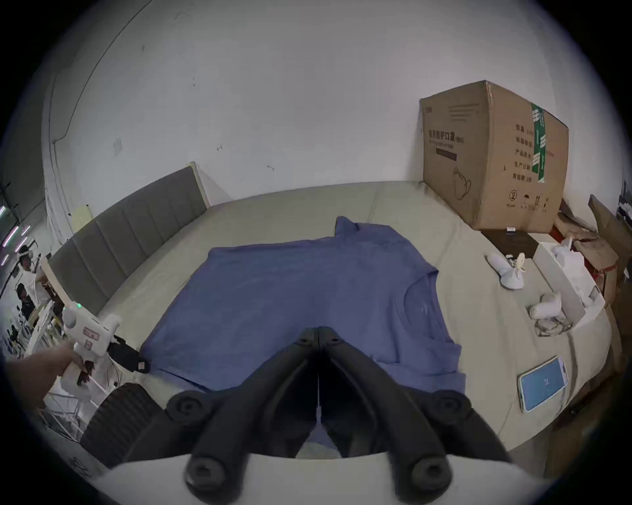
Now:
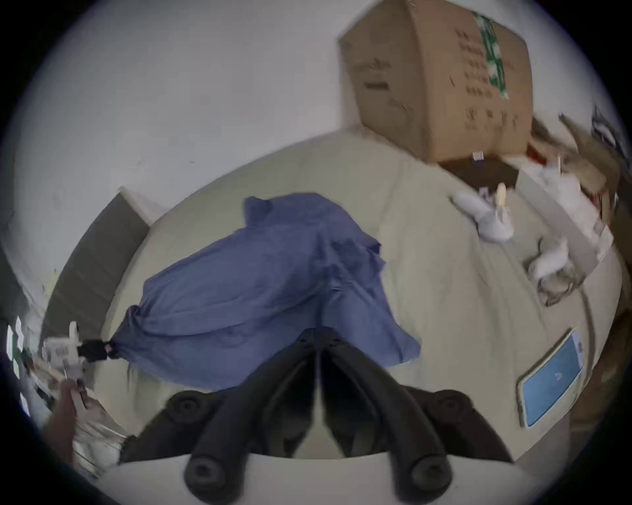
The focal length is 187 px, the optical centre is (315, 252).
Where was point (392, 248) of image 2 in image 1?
[444, 280]
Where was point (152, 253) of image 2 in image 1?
[214, 231]
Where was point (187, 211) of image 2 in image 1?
[256, 207]
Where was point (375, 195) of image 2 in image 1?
[434, 243]
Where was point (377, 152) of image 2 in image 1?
[435, 209]
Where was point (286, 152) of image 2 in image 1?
[357, 187]
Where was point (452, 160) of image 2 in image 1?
[491, 229]
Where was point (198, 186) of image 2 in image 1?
[266, 189]
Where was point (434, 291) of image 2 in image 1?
[468, 309]
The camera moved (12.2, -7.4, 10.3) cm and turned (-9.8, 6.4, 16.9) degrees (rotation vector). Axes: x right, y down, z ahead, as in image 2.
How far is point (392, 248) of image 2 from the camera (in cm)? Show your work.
Match in image 1: (444, 280)
Lens distortion: too large to triangulate
Depth ≈ 26.9 cm
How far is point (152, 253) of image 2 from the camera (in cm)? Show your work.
Match in image 1: (214, 231)
Lens distortion: too large to triangulate
Depth ≈ 60.2 cm
